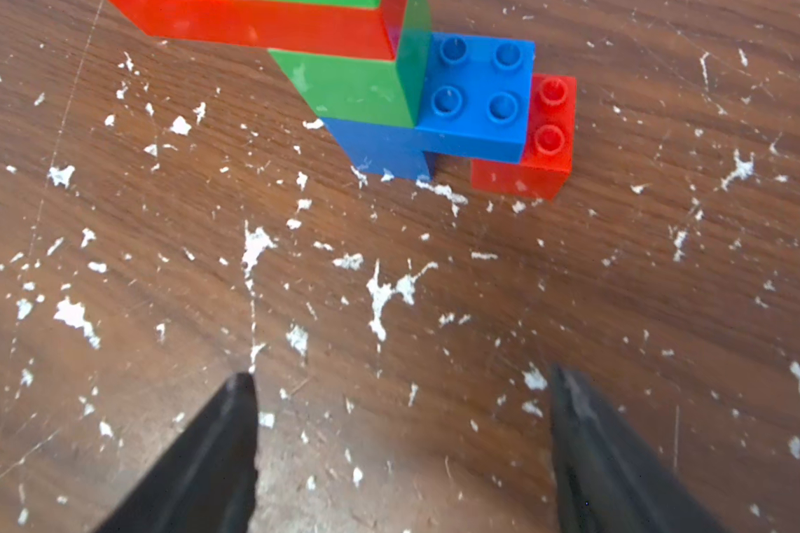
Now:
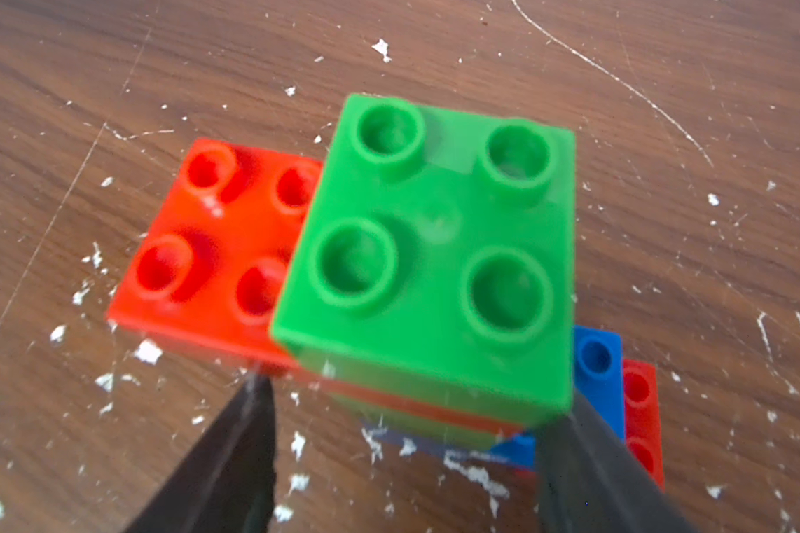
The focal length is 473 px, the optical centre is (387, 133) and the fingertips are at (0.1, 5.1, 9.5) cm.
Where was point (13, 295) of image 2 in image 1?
[71, 96]
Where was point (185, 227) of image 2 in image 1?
out of view
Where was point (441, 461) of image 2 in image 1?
[414, 182]
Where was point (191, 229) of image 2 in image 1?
out of view
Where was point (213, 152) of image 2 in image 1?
out of view
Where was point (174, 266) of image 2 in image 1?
out of view
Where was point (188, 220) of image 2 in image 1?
out of view
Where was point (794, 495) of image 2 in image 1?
[706, 187]
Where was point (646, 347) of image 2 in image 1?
[593, 89]
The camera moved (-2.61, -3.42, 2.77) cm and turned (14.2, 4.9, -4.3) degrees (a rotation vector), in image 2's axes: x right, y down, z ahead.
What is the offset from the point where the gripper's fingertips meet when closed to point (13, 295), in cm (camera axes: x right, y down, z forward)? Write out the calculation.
In image 1: (71, 96)
Lens distortion: small, but non-square pixels can throw off triangulation
Estimated depth ≈ 19.2 cm
Right of the camera ≈ -15.3 cm
Down from the camera ≈ 6.1 cm
From the fingertips = (right, down, depth) − fingertips = (-15.3, 6.1, 19.2) − (0.1, 5.1, 9.5) = (-15.4, 1.0, 9.7) cm
Between the fingers? no
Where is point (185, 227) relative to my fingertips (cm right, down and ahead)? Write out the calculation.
In image 1: out of view, so can't triangulate
Estimated depth ≈ 7.7 cm
Right of the camera = (x − centre x) × depth ÷ focal length = (185 − 387) × 7.7 ÷ 473 = -3.3 cm
Down from the camera = (y − centre y) × depth ÷ focal length = (227 − 133) × 7.7 ÷ 473 = 1.5 cm
From the fingertips = (right, down, depth) − fingertips = (-3.3, 1.5, 7.7) − (0.1, 5.1, 9.5) = (-3.4, -3.6, -1.8) cm
Between the fingers? no
